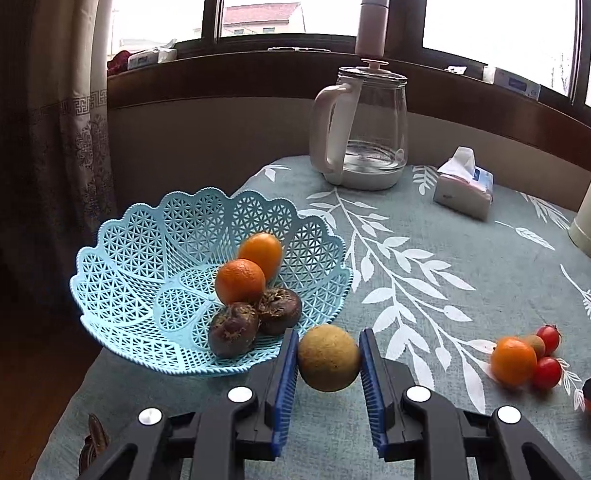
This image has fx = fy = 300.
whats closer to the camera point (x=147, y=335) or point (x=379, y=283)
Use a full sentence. Weighing point (x=147, y=335) against point (x=379, y=283) for camera distance, the nearer is point (x=147, y=335).
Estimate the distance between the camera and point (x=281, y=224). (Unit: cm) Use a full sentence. The picture puts point (x=281, y=224) at a depth of 30.0 cm.
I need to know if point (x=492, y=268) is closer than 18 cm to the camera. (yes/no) No.
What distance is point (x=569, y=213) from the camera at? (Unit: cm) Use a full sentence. Measured from the camera, point (x=569, y=213) is 46.6 cm away.
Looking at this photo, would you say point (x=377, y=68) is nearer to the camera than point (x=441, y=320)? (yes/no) No.
